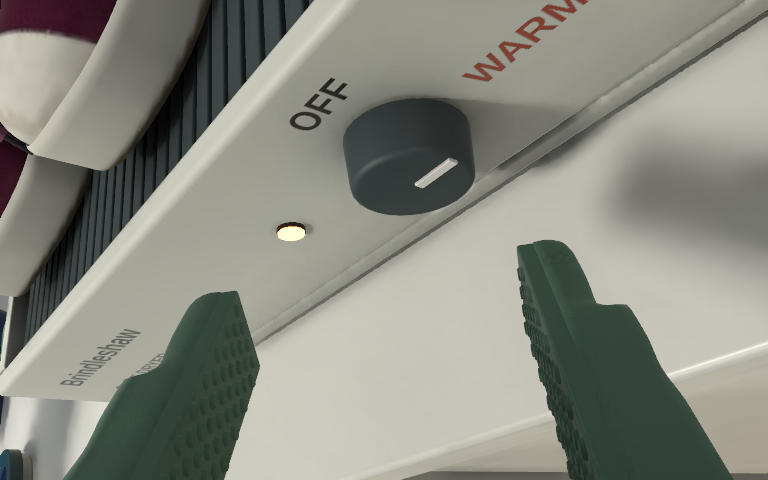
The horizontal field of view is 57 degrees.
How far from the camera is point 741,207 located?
17.1 cm

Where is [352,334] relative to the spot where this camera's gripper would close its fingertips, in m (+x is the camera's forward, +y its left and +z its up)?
(0.137, 0.013, -0.024)

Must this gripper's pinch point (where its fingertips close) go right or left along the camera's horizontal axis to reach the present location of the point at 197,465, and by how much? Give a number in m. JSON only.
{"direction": "left", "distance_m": 0.030}

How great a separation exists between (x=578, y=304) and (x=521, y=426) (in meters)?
0.104

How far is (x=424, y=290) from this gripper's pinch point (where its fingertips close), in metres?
0.107

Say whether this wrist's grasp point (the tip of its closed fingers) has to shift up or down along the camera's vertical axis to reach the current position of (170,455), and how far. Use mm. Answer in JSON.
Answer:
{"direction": "down", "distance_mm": 18}

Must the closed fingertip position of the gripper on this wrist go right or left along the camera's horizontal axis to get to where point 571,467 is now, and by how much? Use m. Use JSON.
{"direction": "right", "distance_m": 0.029}

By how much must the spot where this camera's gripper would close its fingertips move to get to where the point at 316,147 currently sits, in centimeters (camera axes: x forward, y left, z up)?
(4.9, 1.9, 4.0)

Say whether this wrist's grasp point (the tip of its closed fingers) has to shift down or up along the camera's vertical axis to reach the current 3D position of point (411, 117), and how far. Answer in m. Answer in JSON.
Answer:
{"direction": "up", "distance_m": 0.046}

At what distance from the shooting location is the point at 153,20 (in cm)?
23.3

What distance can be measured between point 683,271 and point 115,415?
13.6 centimetres

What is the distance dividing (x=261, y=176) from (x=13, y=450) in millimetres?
582

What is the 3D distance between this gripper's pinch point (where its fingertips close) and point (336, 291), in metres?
0.154

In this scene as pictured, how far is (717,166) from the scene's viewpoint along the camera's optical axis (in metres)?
0.177

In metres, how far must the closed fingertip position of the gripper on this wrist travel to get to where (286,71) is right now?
0.063

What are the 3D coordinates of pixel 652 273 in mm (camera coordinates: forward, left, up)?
(186, -70, -9)

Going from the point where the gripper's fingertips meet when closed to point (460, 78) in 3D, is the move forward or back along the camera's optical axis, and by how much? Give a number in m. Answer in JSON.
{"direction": "forward", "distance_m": 0.028}

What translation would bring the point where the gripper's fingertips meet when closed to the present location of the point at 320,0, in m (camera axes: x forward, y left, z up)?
(0.010, 0.014, 0.069)

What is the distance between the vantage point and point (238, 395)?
0.140 meters

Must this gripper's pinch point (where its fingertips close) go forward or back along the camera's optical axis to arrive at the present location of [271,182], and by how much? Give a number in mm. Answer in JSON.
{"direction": "forward", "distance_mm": 63}
